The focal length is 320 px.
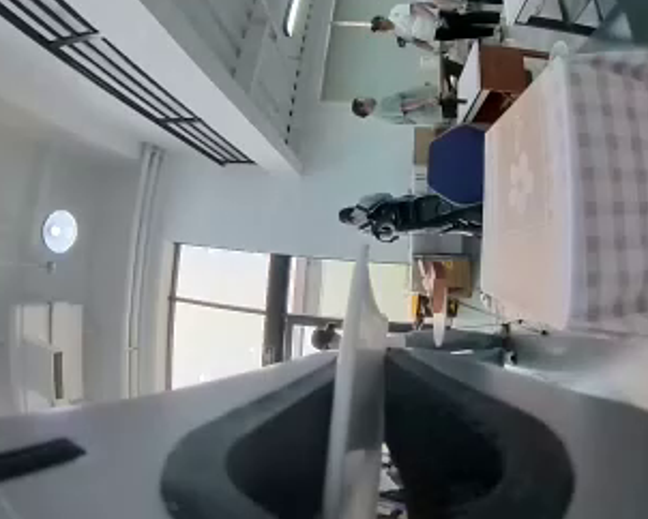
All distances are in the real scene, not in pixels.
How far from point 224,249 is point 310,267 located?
128.2 centimetres

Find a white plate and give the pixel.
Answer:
(342,464)

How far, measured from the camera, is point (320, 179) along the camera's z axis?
454.1 cm

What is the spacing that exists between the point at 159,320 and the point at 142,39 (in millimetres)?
4265

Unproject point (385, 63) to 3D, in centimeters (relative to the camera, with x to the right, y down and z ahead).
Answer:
(88.9, -305.1, 440.8)

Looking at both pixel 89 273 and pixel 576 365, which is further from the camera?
pixel 89 273

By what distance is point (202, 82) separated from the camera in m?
2.090

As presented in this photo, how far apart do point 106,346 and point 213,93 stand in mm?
4452

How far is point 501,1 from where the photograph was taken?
191.6cm

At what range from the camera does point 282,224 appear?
4.664 m

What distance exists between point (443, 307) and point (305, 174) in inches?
127.09

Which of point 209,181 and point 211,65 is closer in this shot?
point 211,65

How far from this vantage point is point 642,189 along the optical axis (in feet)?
1.586

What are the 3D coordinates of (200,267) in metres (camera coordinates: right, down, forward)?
(-1.926, 0.153, 5.122)

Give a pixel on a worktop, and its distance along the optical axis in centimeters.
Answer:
(619, 189), 49.3 centimeters

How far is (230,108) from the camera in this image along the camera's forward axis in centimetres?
249.4

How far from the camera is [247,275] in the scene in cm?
498.0

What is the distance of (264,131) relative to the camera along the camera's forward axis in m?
3.117

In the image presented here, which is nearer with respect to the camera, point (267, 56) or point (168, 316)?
point (267, 56)
